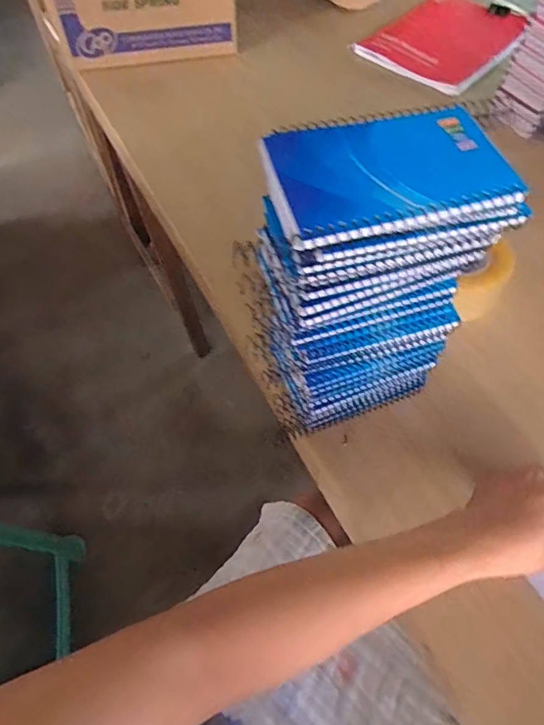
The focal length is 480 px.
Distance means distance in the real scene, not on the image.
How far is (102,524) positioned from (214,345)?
27.65 inches

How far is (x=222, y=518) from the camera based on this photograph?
1.475m

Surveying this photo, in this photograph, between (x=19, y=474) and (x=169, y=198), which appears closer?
(x=169, y=198)

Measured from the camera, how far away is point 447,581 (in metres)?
0.324

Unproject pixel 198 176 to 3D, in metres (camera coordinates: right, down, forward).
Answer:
(-0.192, -0.487, 1.256)

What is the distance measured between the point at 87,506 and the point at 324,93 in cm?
131.6

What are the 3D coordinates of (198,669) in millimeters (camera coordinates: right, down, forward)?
(-43, 180, 279)

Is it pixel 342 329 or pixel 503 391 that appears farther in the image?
pixel 503 391

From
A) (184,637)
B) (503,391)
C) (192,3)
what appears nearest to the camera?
(184,637)

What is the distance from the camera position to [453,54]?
88.6 cm

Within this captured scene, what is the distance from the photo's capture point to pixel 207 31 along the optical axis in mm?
913

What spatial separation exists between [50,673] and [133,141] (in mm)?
1121

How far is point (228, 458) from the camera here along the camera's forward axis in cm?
149.1

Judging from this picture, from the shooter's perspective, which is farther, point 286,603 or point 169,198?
point 169,198

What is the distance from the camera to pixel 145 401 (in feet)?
5.520

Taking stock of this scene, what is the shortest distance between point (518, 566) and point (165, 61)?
3.365 feet

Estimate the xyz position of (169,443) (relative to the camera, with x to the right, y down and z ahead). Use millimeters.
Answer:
(-330, 262, 1542)

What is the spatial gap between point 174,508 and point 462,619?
1.193 m

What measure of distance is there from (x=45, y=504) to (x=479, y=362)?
133.7cm

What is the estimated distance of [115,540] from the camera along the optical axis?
4.721 ft

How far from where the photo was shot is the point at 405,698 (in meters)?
0.518

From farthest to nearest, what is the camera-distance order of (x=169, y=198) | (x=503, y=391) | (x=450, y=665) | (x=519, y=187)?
(x=169, y=198)
(x=503, y=391)
(x=450, y=665)
(x=519, y=187)

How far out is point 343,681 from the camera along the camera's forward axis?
0.525 meters
